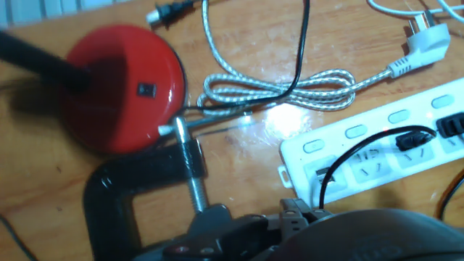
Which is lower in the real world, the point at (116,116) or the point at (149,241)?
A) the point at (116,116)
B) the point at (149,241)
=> B
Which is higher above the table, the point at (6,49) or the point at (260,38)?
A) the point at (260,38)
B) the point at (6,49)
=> B
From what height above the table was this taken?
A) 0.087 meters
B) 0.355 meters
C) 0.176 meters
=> B
